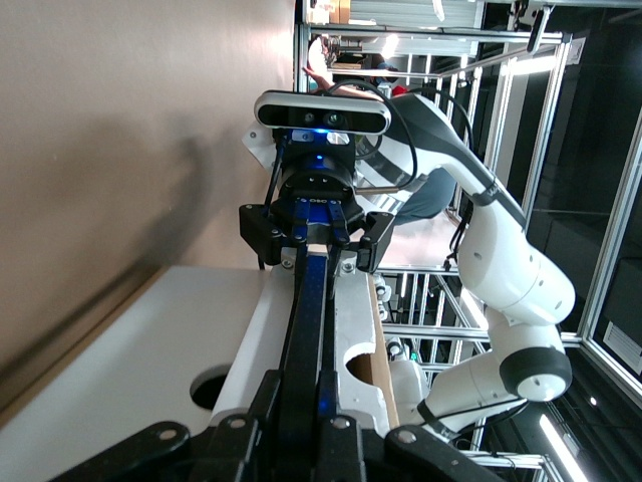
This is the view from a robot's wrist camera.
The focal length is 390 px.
distance from camera to the point at x=118, y=37 in m? 0.291 m.
how far away is the bar at x=307, y=332 from the camera in this shot
(in m) 0.169 m.
At what distance from the camera does the point at x=337, y=343 appear in m? 0.214 m.
What's the range from the camera to the point at x=110, y=316 in m? 0.295 m.
Determine the distance from the bar at x=307, y=332 to the point at x=337, y=343. (in m) 0.050 m.
